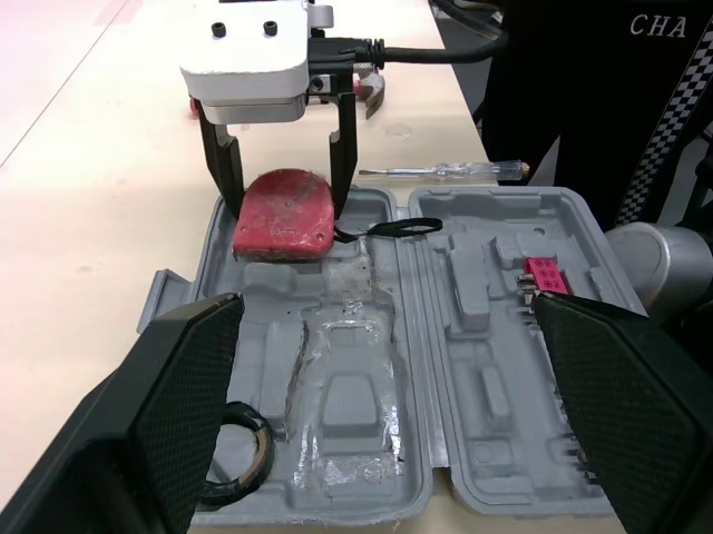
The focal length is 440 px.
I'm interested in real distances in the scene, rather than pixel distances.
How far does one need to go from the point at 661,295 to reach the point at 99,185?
0.45m

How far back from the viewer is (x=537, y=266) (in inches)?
9.97

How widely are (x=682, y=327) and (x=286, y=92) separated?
13.92 inches

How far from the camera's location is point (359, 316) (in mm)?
243

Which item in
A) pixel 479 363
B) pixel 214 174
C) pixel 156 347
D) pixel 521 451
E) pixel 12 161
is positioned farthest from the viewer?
pixel 12 161

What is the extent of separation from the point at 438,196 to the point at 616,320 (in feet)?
0.74

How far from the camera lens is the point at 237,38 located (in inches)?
6.96

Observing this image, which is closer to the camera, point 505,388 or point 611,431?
point 611,431

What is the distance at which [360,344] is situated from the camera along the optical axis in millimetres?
232

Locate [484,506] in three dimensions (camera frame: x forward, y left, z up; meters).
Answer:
(0.175, -0.051, -0.097)

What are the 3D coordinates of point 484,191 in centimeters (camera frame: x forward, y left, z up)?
(29.2, -8.5, 5.1)

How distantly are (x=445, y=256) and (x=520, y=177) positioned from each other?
0.11 meters

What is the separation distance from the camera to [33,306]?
265mm

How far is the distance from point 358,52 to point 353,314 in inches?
5.29

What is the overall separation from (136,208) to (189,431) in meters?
0.29

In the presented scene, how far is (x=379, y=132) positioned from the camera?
371 millimetres

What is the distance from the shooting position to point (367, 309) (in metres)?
0.25

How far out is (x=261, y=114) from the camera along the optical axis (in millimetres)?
199

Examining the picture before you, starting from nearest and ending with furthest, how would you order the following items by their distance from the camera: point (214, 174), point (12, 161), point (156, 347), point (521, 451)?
point (156, 347), point (521, 451), point (214, 174), point (12, 161)

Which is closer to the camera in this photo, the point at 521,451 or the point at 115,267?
the point at 521,451

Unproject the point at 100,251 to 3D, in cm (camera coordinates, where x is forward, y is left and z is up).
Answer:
(29.0, 17.2, 1.0)

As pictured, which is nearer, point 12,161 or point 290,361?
point 290,361

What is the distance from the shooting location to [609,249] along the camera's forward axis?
0.26 meters
